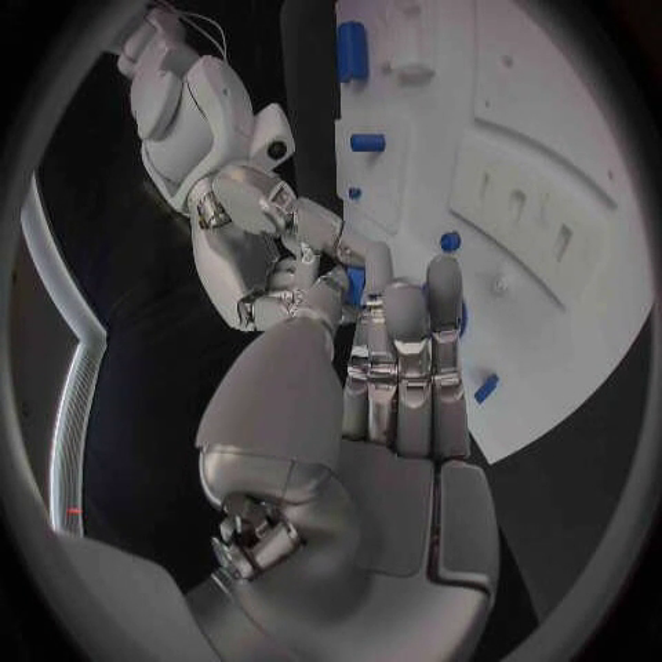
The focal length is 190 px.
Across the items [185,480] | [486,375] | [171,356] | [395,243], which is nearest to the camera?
[486,375]

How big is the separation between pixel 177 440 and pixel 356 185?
36.52 inches

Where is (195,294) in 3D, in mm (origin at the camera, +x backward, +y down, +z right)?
(-1057, -189, -933)

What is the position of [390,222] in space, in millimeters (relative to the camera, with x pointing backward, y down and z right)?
(-192, -95, 64)

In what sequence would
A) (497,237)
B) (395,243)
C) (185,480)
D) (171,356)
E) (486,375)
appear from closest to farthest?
(497,237)
(486,375)
(395,243)
(185,480)
(171,356)

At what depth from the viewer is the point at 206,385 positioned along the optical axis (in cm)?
72.0

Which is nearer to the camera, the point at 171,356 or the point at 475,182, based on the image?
the point at 475,182

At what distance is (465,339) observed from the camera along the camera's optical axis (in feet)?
0.495

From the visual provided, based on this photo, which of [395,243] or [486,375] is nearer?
[486,375]

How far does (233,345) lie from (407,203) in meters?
0.899

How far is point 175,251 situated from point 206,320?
623 mm

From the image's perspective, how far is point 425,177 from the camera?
0.132m

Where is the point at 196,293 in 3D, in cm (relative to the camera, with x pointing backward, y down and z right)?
(-106.6, -19.7, -92.8)

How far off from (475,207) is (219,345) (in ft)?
3.317

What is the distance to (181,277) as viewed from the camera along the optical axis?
1.119 metres

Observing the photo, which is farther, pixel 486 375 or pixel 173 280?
pixel 173 280

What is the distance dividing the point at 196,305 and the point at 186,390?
1.644 feet

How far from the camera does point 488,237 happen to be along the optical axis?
0.336 feet

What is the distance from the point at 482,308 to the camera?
4.98 inches

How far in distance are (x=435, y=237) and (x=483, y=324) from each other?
0.074 metres

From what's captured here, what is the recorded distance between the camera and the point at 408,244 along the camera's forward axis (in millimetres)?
180

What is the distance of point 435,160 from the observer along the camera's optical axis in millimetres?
117

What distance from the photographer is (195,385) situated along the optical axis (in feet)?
2.345
